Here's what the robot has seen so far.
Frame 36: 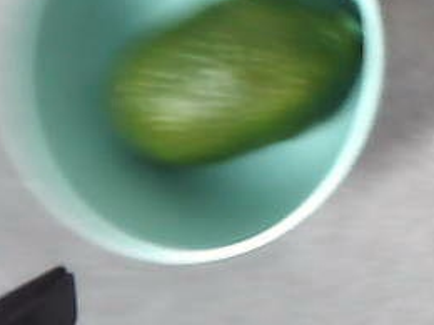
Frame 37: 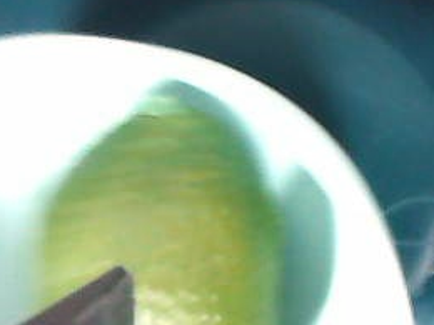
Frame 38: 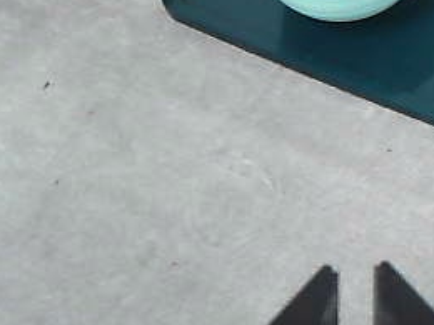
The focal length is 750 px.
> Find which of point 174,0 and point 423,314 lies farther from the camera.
point 174,0
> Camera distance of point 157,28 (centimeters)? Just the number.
51.2
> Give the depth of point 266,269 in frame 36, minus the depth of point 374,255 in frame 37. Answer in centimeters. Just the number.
14.1
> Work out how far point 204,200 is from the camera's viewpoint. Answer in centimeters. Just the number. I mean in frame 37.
15.8
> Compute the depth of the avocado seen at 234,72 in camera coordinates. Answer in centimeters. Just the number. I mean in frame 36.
23.0
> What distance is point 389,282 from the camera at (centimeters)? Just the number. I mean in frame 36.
26.0
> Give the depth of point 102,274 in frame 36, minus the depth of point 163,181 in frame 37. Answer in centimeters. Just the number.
15.1
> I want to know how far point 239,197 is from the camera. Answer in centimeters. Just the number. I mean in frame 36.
25.8
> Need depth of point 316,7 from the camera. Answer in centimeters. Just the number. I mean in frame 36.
23.1
